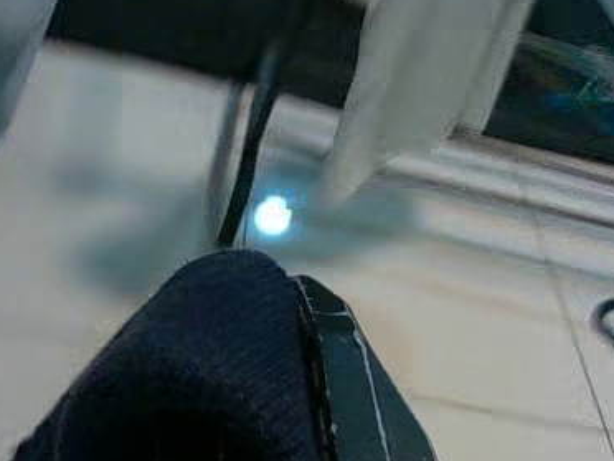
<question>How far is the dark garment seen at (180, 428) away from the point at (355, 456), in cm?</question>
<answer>About 1.8 cm.</answer>
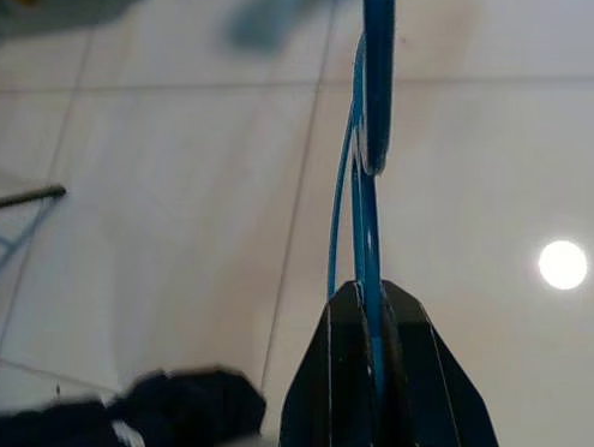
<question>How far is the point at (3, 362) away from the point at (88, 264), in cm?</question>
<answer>About 26.3 cm.</answer>
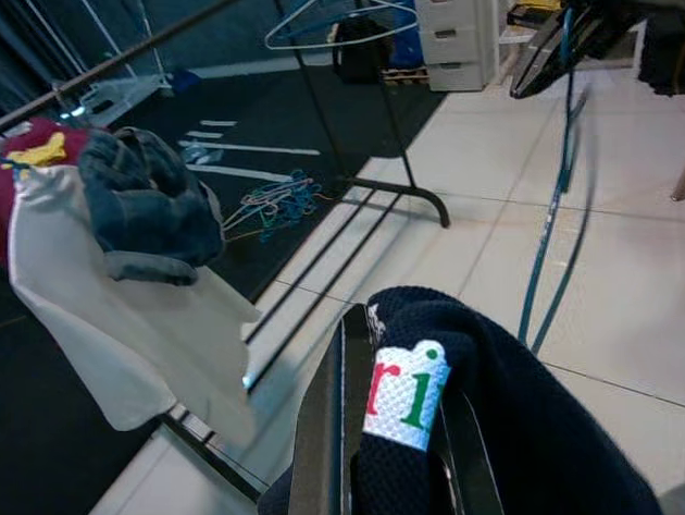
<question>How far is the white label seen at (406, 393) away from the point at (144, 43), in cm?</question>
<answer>About 86.4 cm.</answer>
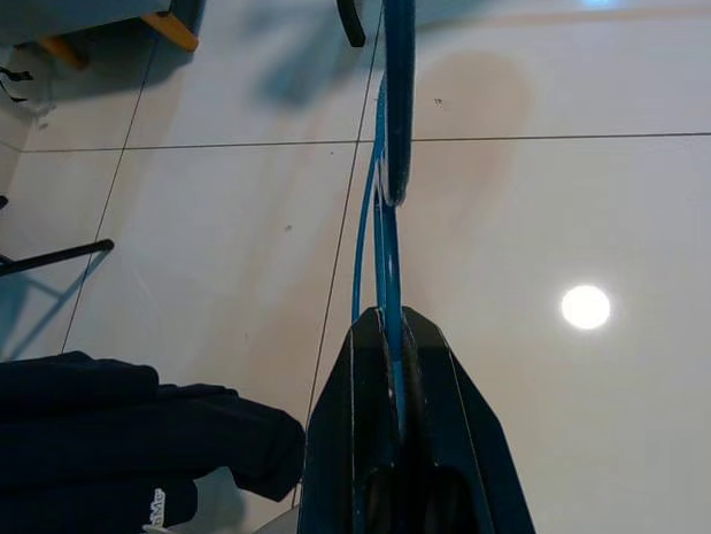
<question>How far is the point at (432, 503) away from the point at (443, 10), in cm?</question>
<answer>About 97.2 cm.</answer>
